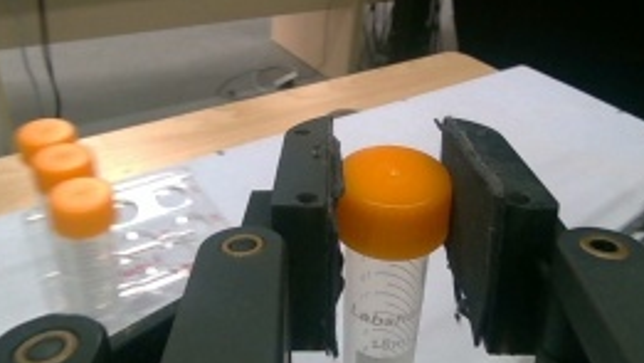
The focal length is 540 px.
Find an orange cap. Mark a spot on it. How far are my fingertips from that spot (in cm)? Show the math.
Where the fingertips would meet: at (379, 164), depth ≈ 11.2 cm
Orange cap: at (393, 208), depth ≈ 9.1 cm
Forward = object depth − fingertip depth = 9.1 − 11.2 = -2.1 cm
Right of the fingertips ≈ 0.1 cm
Down from the fingertips ≈ 0.7 cm
Total distance = √(forward² + right² + down²) = √((-2.1)² + 0.1² + 0.7²) = 2.2 cm
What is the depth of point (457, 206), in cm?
9.5
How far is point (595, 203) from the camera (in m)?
0.414
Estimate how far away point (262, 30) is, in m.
2.549
